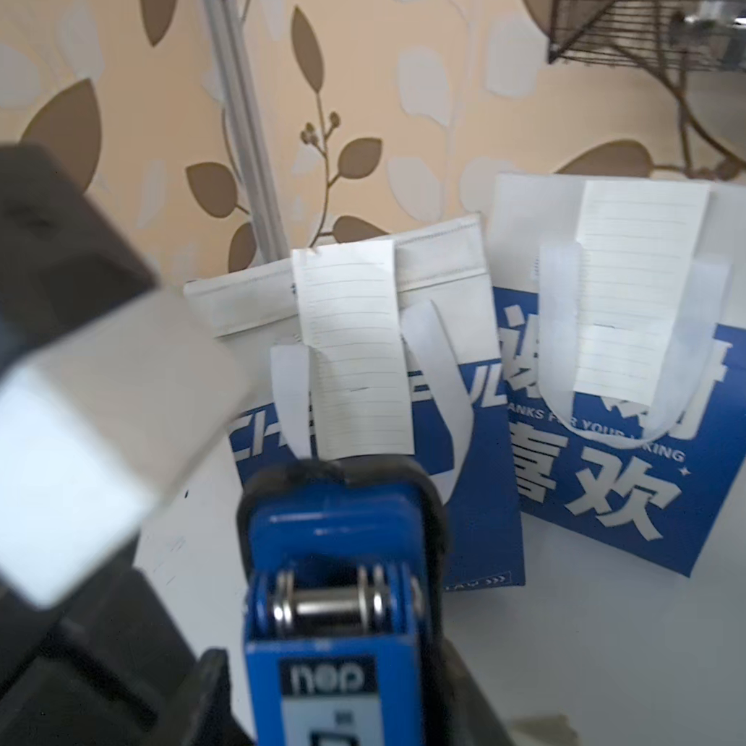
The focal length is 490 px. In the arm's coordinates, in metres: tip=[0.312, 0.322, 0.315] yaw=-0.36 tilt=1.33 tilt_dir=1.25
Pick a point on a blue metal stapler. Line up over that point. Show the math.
Blue metal stapler: pixel (335, 688)
Spot straight below the gripper: (319, 676)
Offset right in the image ≈ 0.006 m
Offset up in the image ≈ -0.011 m
Image right, in the arm's axes = (cos(yaw), sin(yaw)) = (cos(-0.36), sin(-0.36)) = (0.936, -0.352)
Image up, in the arm's axes = (-sin(yaw), cos(yaw)) = (0.352, 0.936)
Move = offset right × image right + offset up × image up = 0.006 × (0.936, -0.352) + (-0.011) × (0.352, 0.936) = (0.002, -0.012) m
New position = tip + move = (0.312, 0.322) + (0.002, -0.012) = (0.314, 0.310) m
Distance to move = √(0.002² + (-0.012)²) = 0.012 m
Lined up before moving (within 0.02 m)? 0.012 < 0.02, so yes
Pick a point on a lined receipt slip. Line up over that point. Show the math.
Lined receipt slip: pixel (635, 290)
Spot straight below the gripper: (319, 676)
Offset right in the image ≈ 0.206 m
Offset up in the image ≈ 0.265 m
Image right, in the arm's axes = (cos(yaw), sin(yaw)) = (cos(-0.36), sin(-0.36)) = (0.936, -0.352)
Image up, in the arm's axes = (-sin(yaw), cos(yaw)) = (0.352, 0.936)
Move = offset right × image right + offset up × image up = 0.206 × (0.936, -0.352) + 0.265 × (0.352, 0.936) = (0.286, 0.176) m
New position = tip + move = (0.312, 0.322) + (0.286, 0.176) = (0.598, 0.498) m
Distance to move = √(0.286² + 0.176²) = 0.336 m
Lined up before moving (within 0.02 m)? 0.336 ≥ 0.02, so no
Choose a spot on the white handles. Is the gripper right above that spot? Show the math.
White handles: pixel (557, 312)
Spot straight below the gripper: (319, 676)
Offset right in the image ≈ 0.158 m
Offset up in the image ≈ 0.271 m
Image right, in the arm's axes = (cos(yaw), sin(yaw)) = (cos(-0.36), sin(-0.36)) = (0.936, -0.352)
Image up, in the arm's axes = (-sin(yaw), cos(yaw)) = (0.352, 0.936)
Move = offset right × image right + offset up × image up = 0.158 × (0.936, -0.352) + 0.271 × (0.352, 0.936) = (0.243, 0.198) m
New position = tip + move = (0.312, 0.322) + (0.243, 0.198) = (0.555, 0.520) m
Distance to move = √(0.243² + 0.198²) = 0.313 m
Lined up (within 0.02 m)? 0.313 ≥ 0.02, so no
